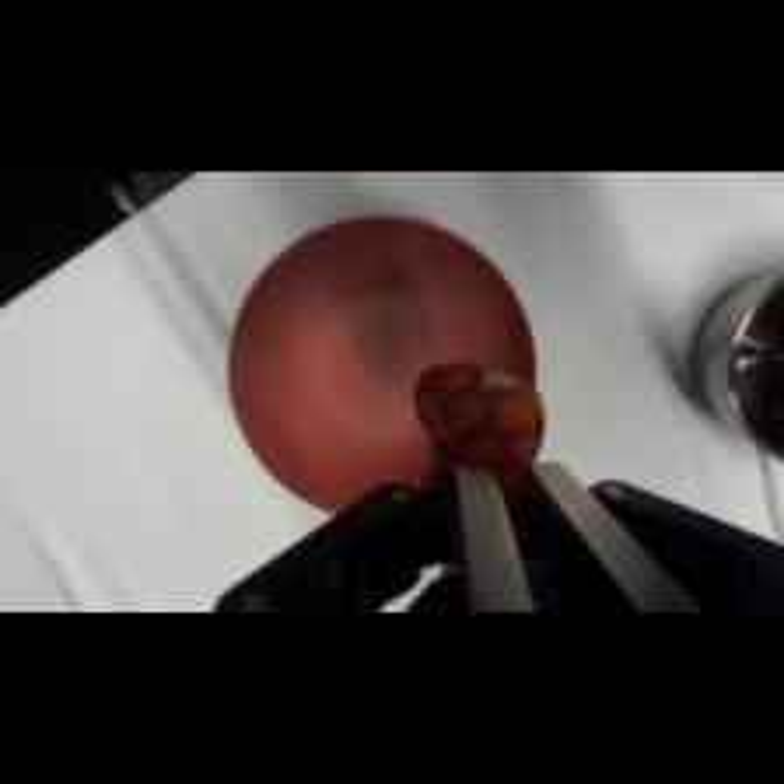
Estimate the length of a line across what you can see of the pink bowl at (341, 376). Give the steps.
Actual size ≈ 17.1 cm
Edges: (256, 450), (482, 252)
Size in the image = √((482 − 256)² + (450 − 252)²) = 300 px
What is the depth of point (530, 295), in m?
0.287
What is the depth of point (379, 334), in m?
0.290
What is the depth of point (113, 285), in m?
0.286
